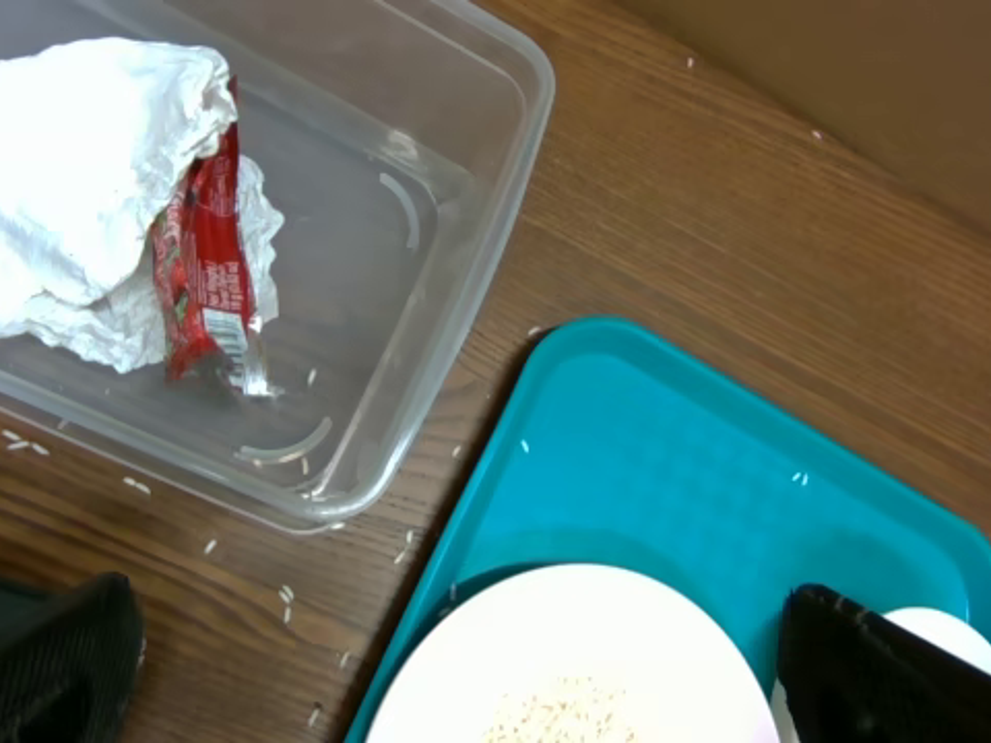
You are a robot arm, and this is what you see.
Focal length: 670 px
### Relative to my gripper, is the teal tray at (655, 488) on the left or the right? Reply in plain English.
Right, judging by the image.

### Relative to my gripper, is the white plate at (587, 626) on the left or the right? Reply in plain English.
Right, judging by the image.

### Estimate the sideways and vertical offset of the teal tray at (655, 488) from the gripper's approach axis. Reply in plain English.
Go 9.4 centimetres right and 12.2 centimetres down.

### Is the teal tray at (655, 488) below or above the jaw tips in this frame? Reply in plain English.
In the frame, the teal tray at (655, 488) is above the jaw tips.

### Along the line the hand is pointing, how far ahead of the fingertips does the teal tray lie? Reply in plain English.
About 19.9 centimetres along the axis.

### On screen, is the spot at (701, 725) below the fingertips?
Yes.

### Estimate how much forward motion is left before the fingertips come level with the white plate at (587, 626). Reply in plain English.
Estimated 14.1 centimetres.

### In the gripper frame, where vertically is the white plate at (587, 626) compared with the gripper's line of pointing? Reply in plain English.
15.3 centimetres down.

